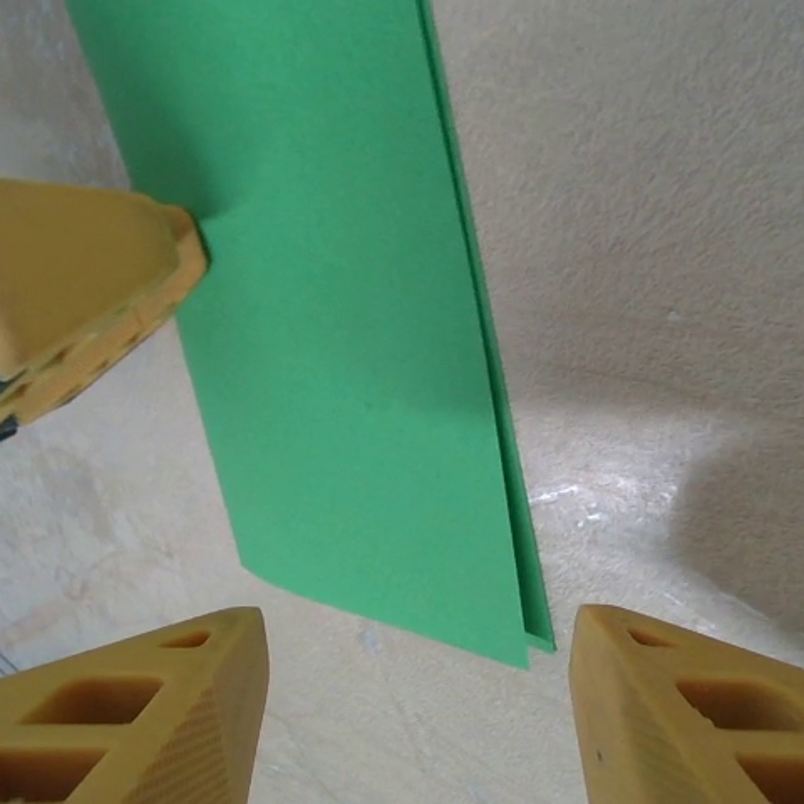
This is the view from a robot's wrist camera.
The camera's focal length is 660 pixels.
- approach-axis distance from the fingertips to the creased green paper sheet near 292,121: 6 cm.
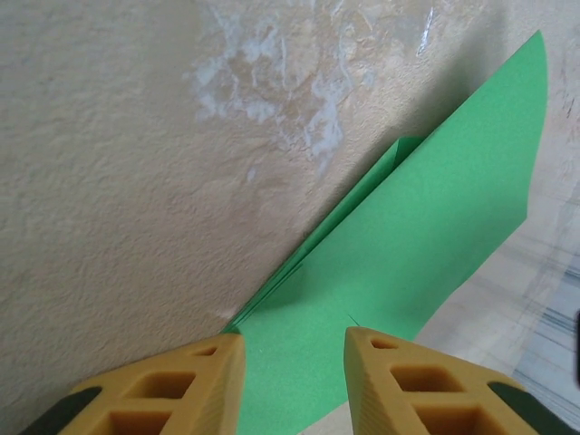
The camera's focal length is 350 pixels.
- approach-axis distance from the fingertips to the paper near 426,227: 5 cm.
